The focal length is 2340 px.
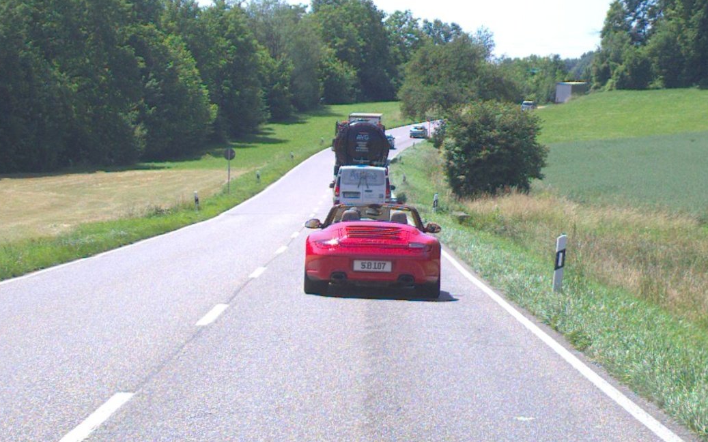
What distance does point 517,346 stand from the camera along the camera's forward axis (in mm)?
22952

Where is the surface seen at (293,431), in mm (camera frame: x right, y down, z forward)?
(-374, 1285, 14396)

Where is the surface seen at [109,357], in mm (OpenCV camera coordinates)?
(-2075, 1155, 19914)

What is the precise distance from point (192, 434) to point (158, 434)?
201 mm

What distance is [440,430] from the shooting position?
48.4 feet

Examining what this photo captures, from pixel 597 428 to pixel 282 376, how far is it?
388cm

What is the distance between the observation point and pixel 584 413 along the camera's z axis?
16177mm

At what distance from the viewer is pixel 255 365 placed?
1951 cm

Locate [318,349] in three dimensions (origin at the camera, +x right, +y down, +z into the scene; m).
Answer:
(-0.33, 1.18, 21.48)

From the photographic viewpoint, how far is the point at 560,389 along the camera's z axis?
59.7ft

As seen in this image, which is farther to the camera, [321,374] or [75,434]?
[321,374]

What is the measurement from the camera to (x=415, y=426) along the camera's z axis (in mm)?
14946

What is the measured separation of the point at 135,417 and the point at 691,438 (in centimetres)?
357

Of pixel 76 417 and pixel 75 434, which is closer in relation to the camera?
pixel 75 434

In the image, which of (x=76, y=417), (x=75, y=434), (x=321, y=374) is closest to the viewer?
(x=75, y=434)

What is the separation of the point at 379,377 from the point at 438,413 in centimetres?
293

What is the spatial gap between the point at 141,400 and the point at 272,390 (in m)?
1.34

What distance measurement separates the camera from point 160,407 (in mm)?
15711

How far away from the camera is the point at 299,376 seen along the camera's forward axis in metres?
18.6

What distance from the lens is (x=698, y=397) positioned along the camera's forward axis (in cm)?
1645

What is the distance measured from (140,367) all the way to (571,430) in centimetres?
515

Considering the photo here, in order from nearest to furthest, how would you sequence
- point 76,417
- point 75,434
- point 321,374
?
point 75,434
point 76,417
point 321,374
